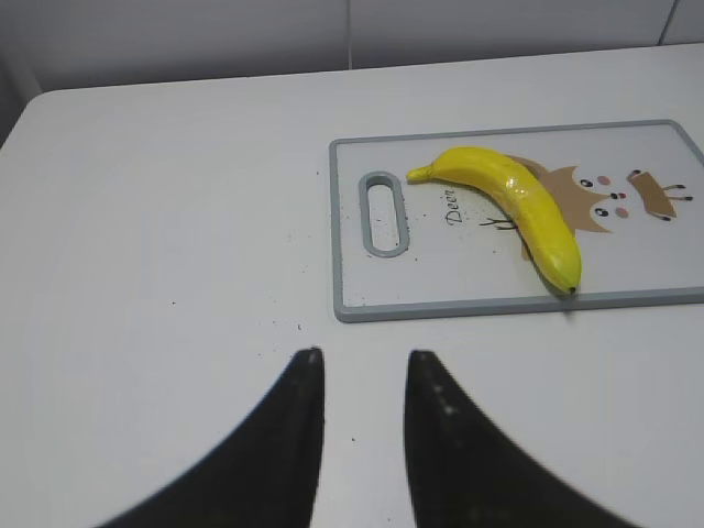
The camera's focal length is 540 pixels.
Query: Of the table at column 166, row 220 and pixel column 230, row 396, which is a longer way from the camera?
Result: table at column 166, row 220
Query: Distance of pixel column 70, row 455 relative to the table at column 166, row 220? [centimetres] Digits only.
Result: 21.0
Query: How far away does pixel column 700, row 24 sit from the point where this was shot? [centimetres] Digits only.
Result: 66.2
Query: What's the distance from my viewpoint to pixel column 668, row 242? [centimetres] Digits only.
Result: 44.6
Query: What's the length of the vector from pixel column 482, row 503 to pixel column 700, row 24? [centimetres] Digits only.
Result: 78.1
